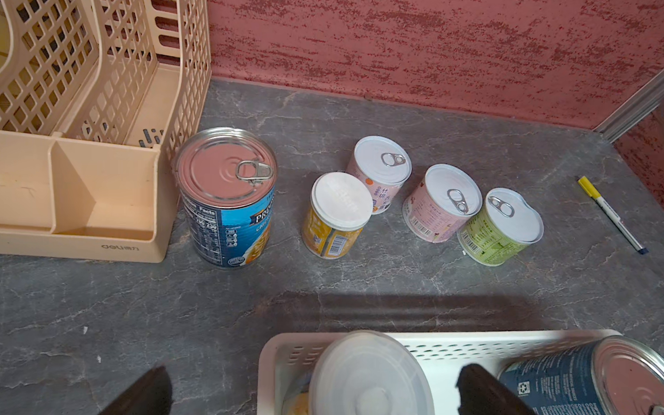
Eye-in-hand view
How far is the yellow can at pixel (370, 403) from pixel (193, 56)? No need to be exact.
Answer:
Measured point to point, the yellow can at pixel (370, 403) and pixel (193, 56) are 15 inches apart.
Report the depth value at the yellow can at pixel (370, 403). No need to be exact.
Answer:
From the viewpoint of this photo, the yellow can at pixel (370, 403) is 6 inches away.
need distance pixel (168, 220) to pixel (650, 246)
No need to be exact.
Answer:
distance from pixel (168, 220) to pixel (650, 246) is roughly 28 inches
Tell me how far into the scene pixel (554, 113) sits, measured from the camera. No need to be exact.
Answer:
The estimated depth of pixel (554, 113) from the camera is 27 inches.
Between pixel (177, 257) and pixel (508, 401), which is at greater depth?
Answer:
For pixel (177, 257) versus pixel (508, 401), the deeper object is pixel (177, 257).
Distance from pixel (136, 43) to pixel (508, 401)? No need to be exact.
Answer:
The direct distance between pixel (508, 401) and pixel (136, 43) works out to 19 inches.
